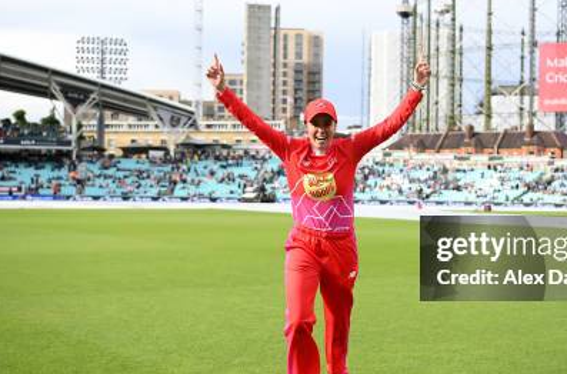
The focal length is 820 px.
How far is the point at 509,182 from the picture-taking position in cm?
7171

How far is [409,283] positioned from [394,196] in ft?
183

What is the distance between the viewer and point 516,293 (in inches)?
402

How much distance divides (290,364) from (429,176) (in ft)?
236

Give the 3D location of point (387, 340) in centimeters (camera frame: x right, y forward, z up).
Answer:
(132, 1034, -195)

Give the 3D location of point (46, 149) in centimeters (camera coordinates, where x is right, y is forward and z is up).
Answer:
(-2301, 8120, 371)

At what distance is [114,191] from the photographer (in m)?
75.1

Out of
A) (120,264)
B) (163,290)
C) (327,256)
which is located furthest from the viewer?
(120,264)

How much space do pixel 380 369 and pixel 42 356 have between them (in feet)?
12.4

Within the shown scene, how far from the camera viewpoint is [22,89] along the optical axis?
8087cm

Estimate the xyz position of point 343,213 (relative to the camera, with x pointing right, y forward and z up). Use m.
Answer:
(0.53, 7.17, -0.23)

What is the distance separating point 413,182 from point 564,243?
67028mm

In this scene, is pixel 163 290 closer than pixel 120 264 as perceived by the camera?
Yes

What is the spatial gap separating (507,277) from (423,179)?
67.5 m

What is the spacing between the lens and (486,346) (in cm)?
984

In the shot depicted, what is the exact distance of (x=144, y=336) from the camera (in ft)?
34.9

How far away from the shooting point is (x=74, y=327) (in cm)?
1132

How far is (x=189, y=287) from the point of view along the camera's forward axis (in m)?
15.8

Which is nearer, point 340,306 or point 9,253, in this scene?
point 340,306

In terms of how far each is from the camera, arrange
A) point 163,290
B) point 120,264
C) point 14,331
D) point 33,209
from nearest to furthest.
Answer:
1. point 14,331
2. point 163,290
3. point 120,264
4. point 33,209

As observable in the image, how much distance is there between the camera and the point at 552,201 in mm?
62853

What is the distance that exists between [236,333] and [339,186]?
14.2ft
